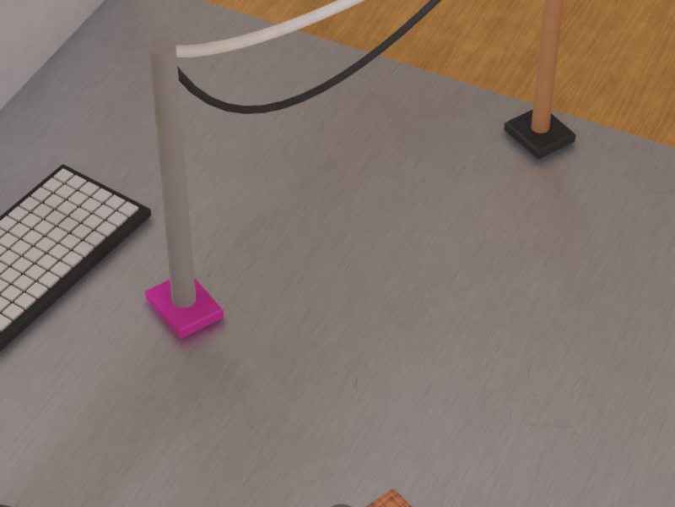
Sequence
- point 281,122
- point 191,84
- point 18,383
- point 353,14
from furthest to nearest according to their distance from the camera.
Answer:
point 353,14 > point 281,122 > point 18,383 > point 191,84

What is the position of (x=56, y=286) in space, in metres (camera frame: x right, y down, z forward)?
(-0.300, 0.036, 1.923)

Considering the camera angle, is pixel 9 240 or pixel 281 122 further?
pixel 281 122

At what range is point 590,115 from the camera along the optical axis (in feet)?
10.442

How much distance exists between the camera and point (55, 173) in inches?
80.63

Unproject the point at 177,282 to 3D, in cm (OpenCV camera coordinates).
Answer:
(-16.7, 3.0, 187.3)

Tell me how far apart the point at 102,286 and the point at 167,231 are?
0.154 meters

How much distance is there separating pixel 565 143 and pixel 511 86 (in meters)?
1.155

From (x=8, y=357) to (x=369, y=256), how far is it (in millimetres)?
406

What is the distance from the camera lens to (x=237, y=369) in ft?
6.101

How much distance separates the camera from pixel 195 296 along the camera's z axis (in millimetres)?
1903

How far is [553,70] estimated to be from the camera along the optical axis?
80.06 inches

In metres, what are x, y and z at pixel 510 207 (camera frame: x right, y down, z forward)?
(0.196, -0.052, 2.031)

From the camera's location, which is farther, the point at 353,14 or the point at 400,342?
the point at 353,14

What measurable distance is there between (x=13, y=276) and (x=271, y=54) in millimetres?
479

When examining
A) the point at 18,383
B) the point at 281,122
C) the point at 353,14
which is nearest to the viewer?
the point at 18,383

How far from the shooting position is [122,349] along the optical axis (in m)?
1.879

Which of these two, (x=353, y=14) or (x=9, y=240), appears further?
(x=353, y=14)

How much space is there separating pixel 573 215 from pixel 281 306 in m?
0.354

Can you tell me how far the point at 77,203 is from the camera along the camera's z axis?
2.010 m

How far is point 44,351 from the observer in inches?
73.91

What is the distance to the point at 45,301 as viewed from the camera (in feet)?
6.265

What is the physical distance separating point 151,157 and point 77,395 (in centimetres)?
36.3
